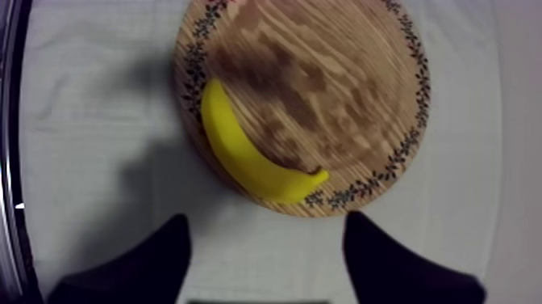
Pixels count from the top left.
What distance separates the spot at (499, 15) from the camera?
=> Roughly 42.4 cm.
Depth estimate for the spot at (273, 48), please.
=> Approximately 30.4 cm.
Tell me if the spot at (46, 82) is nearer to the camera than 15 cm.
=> No.
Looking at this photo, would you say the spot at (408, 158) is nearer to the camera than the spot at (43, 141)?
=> No.
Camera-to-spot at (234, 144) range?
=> About 25.7 cm from the camera.
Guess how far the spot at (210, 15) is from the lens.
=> Estimated at 27.5 cm.
